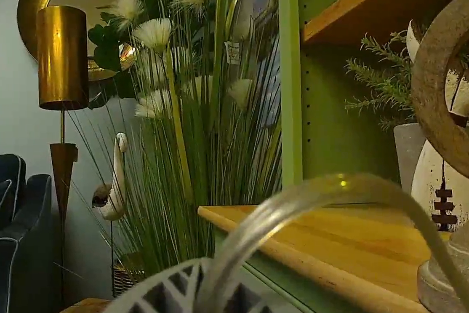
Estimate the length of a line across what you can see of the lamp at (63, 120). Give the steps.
Physical size ~ 88.3 cm
Opposite edges: (60, 5), (66, 208)
Size in the image = sqrt((66 - 60)**2 + (208 - 5)**2) = 203 px
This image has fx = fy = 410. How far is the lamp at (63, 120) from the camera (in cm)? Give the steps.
Depth = focal length * physical size / size in the image = 410 * 88.3 / 203 = 178.3 cm
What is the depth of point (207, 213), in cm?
68.9
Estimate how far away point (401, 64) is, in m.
0.53
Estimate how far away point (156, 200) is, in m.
1.30
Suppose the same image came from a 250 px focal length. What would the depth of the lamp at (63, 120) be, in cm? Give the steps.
Depth = focal length * physical size / size in the image = 250 * 88.3 / 203 = 108.7 cm
